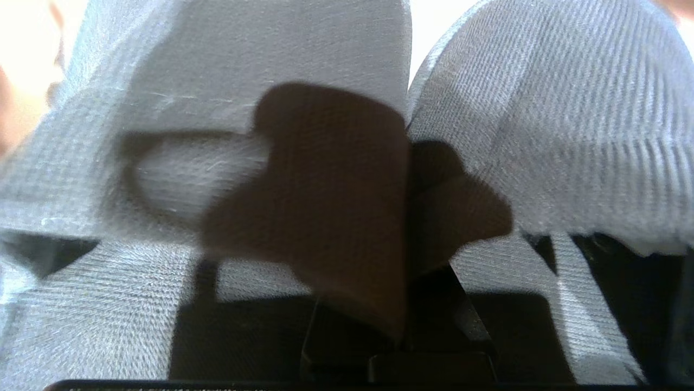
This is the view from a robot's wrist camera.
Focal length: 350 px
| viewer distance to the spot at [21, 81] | 0.416 meters |
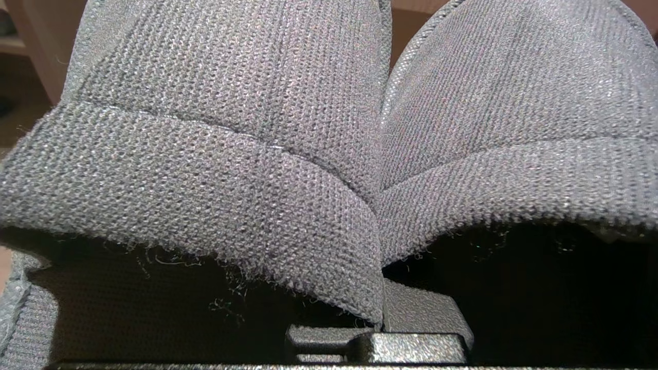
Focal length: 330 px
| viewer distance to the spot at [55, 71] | 0.724 meters |
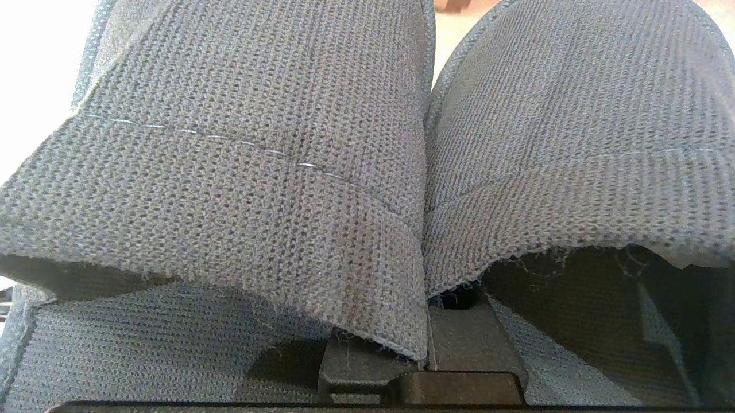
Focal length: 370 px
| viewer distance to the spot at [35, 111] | 0.590 meters |
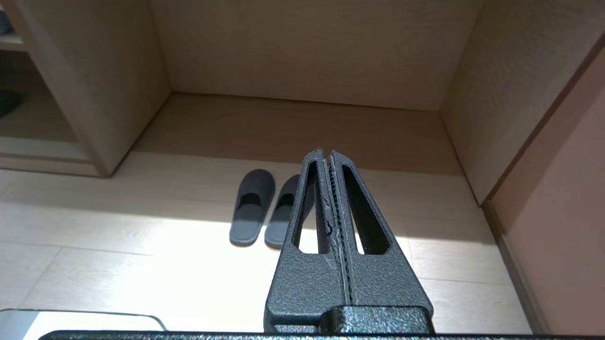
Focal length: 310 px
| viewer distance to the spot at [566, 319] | 0.622 meters |
